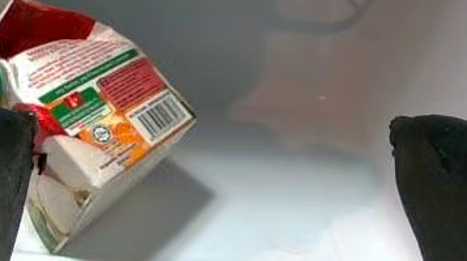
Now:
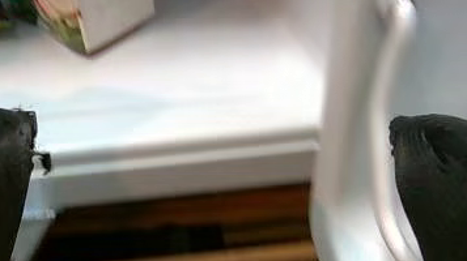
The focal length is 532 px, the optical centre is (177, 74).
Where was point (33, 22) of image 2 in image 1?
hidden
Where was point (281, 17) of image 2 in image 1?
[371, 166]
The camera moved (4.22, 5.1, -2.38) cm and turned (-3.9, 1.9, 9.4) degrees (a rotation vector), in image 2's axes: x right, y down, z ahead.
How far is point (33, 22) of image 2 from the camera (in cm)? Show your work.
In image 1: hidden, so can't triangulate
Depth by eye ~ 35.9 cm
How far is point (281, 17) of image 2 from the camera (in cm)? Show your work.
In image 1: (371, 166)
Lens distortion: small
Without the rotation = (371, 166) rotated by (3.9, -1.9, -9.4) degrees = (359, 98)
Disparity in y = 98 - 17 = 81 px
Pixels from centre = 98 - 74 = 24 px
Depth = (focal length * move down - pixels from centre * move ahead) / disparity = (532 * 5.1 - 24 * (-2.38)) / 81 = (2713.2 - (-57.12)) / 81 = 2770.32 / 81 = 34.2 cm
